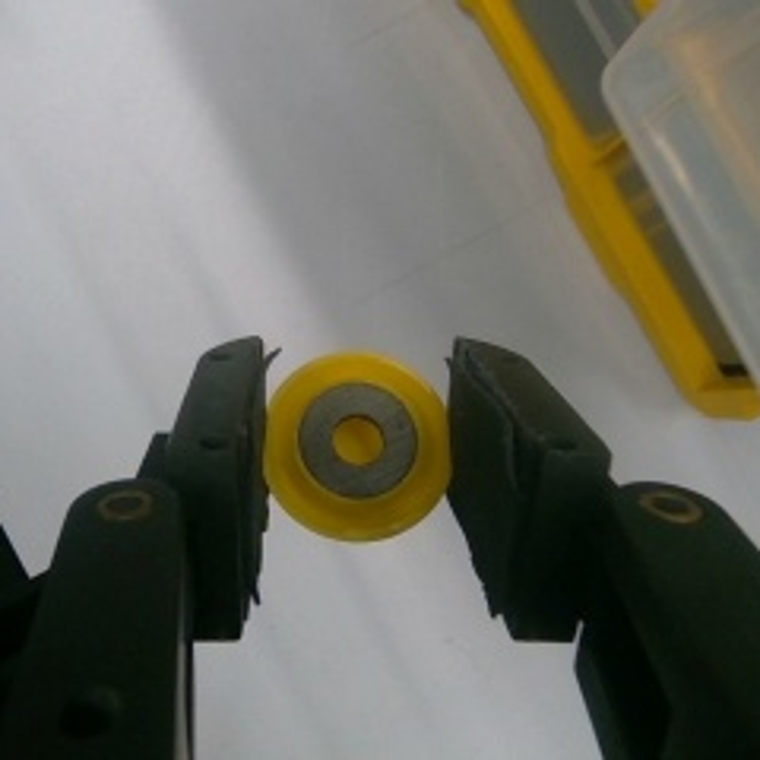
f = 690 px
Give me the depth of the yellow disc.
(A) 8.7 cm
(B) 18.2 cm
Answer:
(A)
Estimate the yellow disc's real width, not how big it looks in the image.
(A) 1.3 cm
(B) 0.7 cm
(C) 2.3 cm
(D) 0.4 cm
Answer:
(C)
